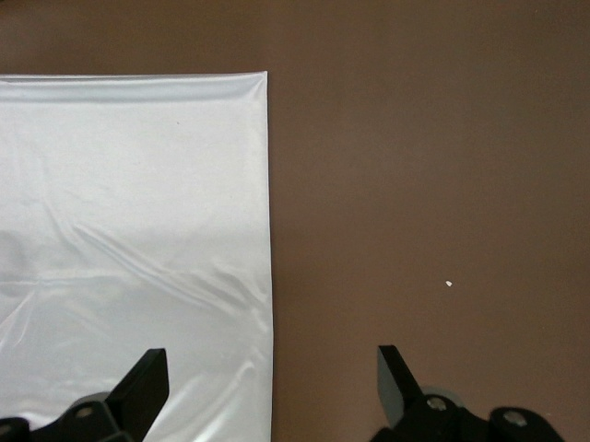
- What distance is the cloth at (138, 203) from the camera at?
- 0.61 metres.
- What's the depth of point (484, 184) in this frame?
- The camera is 0.59 metres from point (484, 184).
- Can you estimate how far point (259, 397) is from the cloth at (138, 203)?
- Just about 0.40 metres.
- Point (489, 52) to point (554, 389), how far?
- My estimate is 0.59 metres.
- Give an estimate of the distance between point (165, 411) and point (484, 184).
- Somewhere around 0.69 metres.
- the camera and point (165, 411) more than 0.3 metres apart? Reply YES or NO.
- YES
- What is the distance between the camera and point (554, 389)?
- Looks like 0.62 metres.
